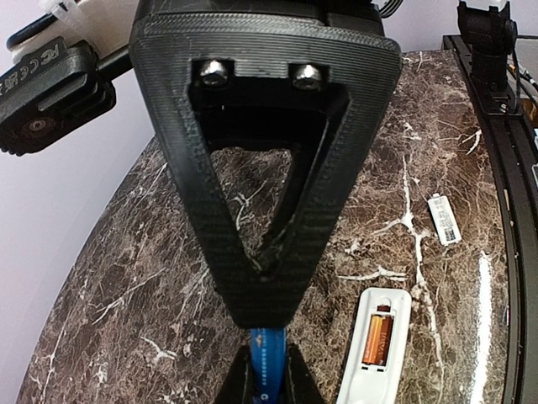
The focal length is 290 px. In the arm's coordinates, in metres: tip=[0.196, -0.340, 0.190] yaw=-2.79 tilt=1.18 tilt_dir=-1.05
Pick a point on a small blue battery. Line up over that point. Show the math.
Small blue battery: pixel (267, 341)
Going straight down, the gripper lands at: (339, 385)
Gap right in the image ≈ 0.009 m (measured parallel to the ground, though from here the point appears left of the landing spot)
Gap up in the image ≈ 0.000 m
Image right, in the arm's axes = (cos(yaw), sin(yaw)) = (cos(-2.79), sin(-2.79)) = (-0.939, -0.344)
Image up, in the arm's axes = (-sin(yaw), cos(yaw)) = (0.344, -0.939)
Move = gap right * image right + gap up * image up = 0.009 * (-0.939, -0.344) + 0.000 * (0.344, -0.939) = (-0.008, -0.003) m
New position = tip + move = (0.196, -0.340) + (-0.008, -0.003) = (0.188, -0.343) m
Distance to move = sqrt((-0.008)^2 + (-0.003)^2) = 0.009 m
Lined up before moving (within 0.02 m)? 0.009 < 0.02, so yes
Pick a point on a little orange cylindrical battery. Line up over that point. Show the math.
Little orange cylindrical battery: pixel (374, 332)
Going straight down, the gripper lands at: (339, 385)
Gap right in the image ≈ 0.037 m
Gap up in the image ≈ 0.042 m
Image right, in the arm's axes = (cos(yaw), sin(yaw)) = (cos(-2.79), sin(-2.79)) = (-0.939, -0.344)
Image up, in the arm's axes = (-sin(yaw), cos(yaw)) = (0.344, -0.939)
Move = gap right * image right + gap up * image up = 0.037 * (-0.939, -0.344) + 0.042 * (0.344, -0.939) = (-0.020, -0.052) m
New position = tip + move = (0.196, -0.340) + (-0.020, -0.052) = (0.176, -0.392) m
Distance to move = sqrt((-0.020)^2 + (-0.052)^2) = 0.056 m
Lined up before moving (within 0.02 m)? 0.056 >= 0.02, so no
